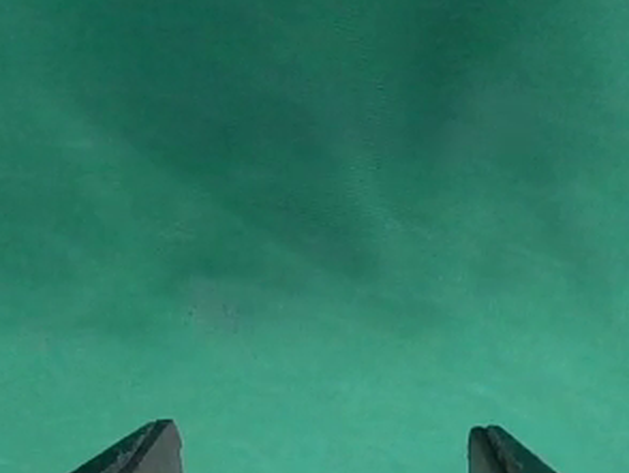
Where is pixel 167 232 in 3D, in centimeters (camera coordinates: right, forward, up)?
(-2.5, 14.9, 0.0)

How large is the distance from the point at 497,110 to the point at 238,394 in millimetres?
89

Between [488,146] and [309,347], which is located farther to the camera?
[309,347]

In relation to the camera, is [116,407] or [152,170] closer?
[152,170]

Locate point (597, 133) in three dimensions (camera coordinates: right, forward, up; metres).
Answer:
(0.045, 0.135, 0.016)

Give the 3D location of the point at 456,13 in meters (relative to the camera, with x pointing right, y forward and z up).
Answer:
(0.020, 0.119, 0.030)

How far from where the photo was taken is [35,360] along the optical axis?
0.173m

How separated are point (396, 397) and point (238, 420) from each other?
0.037m

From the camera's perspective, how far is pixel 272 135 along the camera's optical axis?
0.441ft

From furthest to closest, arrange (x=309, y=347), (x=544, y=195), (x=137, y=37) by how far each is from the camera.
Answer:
(x=309, y=347) > (x=544, y=195) > (x=137, y=37)

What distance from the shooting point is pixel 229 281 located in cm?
15.9

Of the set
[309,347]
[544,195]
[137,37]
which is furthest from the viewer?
[309,347]

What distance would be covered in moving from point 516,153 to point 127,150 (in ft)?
0.204

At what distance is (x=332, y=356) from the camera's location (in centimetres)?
17.6

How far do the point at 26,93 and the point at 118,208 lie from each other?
0.082 feet

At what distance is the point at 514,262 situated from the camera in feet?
0.514

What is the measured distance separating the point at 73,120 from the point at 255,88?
0.028 metres

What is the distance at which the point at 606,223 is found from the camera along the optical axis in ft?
0.491

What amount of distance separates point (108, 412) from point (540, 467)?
0.107 m

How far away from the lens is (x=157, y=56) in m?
0.125

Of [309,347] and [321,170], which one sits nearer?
[321,170]

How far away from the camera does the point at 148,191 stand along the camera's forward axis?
0.142 m

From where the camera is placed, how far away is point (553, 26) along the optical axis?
0.121 m
